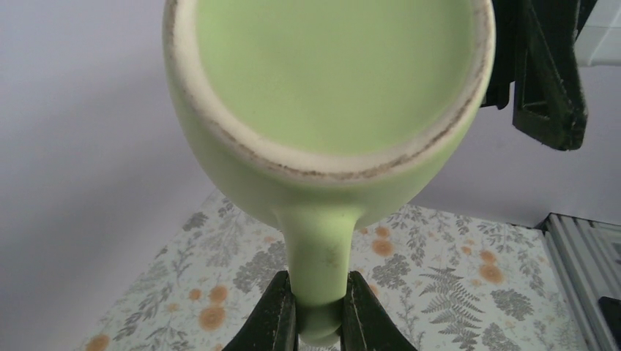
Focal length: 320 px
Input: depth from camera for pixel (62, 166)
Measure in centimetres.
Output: 37.9 centimetres
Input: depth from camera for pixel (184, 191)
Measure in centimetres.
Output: 63.0 centimetres
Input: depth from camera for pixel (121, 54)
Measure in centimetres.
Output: 42.6 centimetres
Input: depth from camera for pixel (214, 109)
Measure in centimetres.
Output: 6.2 centimetres
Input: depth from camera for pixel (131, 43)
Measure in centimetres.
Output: 43.8 centimetres
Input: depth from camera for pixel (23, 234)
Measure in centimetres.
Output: 35.1 centimetres
